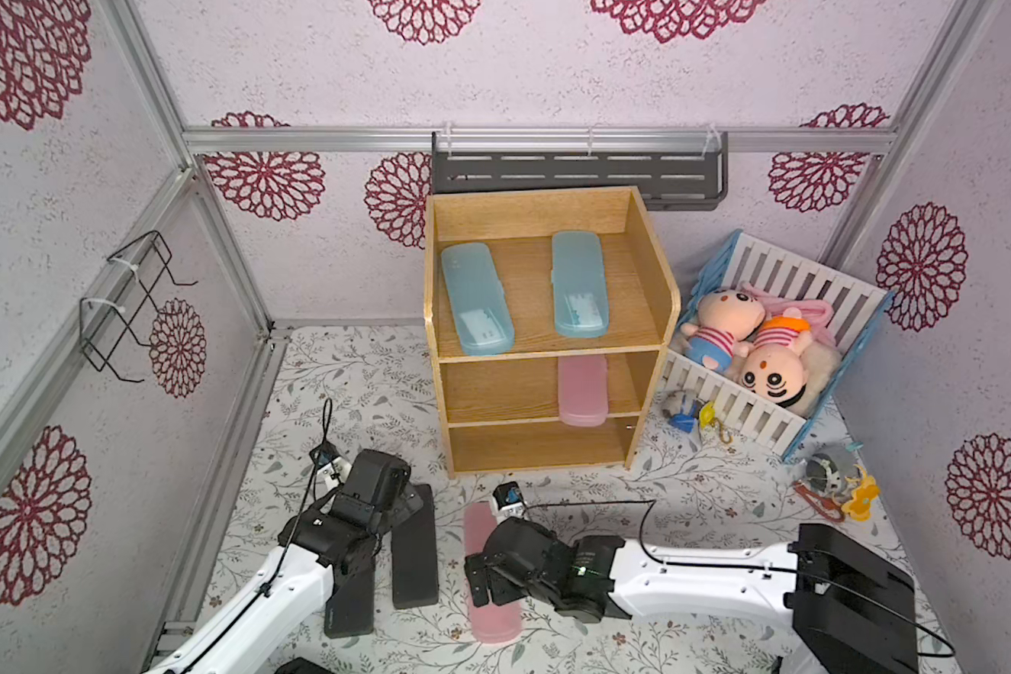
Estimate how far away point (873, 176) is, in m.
0.999
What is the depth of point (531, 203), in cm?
87.0
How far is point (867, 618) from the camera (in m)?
0.442
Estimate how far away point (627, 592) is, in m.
0.556
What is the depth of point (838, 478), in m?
0.936
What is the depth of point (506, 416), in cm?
87.7
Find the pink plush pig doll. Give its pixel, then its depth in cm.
(726, 317), 105.0 cm
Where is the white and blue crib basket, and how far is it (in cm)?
(764, 330), 104.6 cm
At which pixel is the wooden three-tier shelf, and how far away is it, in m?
(501, 415), 0.877 m
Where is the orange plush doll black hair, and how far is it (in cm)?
(782, 364), 98.5 cm
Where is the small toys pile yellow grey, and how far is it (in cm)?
(832, 494), 96.4 cm
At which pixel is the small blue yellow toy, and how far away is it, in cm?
(701, 414), 104.0 cm
